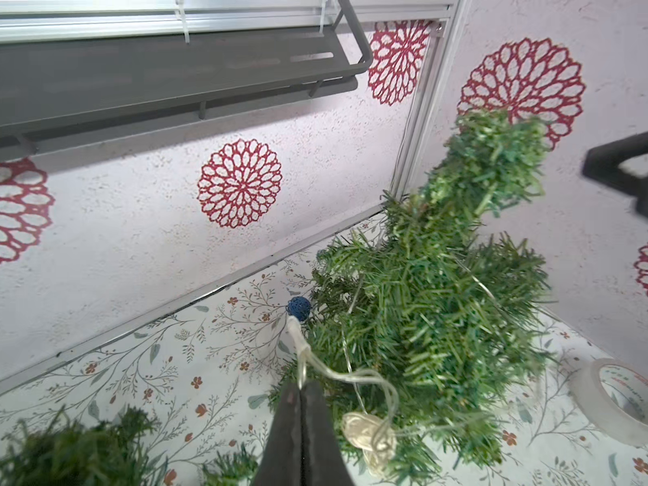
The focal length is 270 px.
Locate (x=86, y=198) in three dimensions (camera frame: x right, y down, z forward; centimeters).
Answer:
(-32.5, -5.7, 35.0)

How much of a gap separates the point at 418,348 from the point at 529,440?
336 millimetres

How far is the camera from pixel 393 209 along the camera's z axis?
0.228 m

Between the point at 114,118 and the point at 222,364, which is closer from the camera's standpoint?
the point at 114,118

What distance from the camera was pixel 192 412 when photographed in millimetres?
379

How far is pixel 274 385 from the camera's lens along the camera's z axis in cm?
41.3

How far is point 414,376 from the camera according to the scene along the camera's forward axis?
20.7 cm

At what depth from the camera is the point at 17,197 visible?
12.11 inches

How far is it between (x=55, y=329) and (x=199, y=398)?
271 mm

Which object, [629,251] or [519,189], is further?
[629,251]

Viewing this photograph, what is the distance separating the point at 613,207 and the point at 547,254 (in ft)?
0.432

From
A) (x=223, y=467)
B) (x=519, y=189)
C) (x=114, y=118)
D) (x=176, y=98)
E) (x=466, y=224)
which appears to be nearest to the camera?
(x=519, y=189)

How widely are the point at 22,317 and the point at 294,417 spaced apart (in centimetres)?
54.9

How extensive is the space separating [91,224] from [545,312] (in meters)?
0.778

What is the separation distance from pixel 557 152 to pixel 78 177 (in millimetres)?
769

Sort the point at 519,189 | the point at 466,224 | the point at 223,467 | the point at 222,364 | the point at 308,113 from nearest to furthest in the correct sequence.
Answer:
the point at 519,189, the point at 466,224, the point at 223,467, the point at 222,364, the point at 308,113

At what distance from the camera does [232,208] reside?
19.44 inches

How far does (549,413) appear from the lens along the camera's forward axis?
0.420m

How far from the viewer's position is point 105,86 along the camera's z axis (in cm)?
24.3

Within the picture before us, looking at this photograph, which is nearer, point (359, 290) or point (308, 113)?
point (359, 290)

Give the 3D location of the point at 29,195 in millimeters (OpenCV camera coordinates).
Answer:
(-365, -56, 312)

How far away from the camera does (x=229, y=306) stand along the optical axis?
500mm

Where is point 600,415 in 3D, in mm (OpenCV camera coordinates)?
(387, 226, 410)
